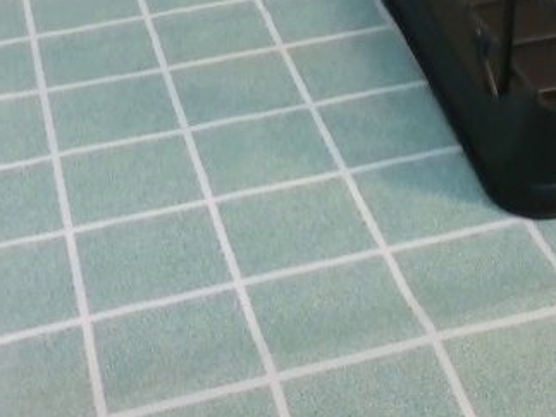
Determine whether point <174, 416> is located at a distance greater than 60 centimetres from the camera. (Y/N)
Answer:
N
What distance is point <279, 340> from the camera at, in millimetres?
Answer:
about 331 millimetres
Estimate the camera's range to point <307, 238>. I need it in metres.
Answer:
about 0.364 metres
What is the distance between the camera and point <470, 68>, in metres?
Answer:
about 0.386 metres
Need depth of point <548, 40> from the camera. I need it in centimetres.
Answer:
about 42.3 centimetres
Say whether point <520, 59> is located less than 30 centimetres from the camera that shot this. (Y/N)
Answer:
N
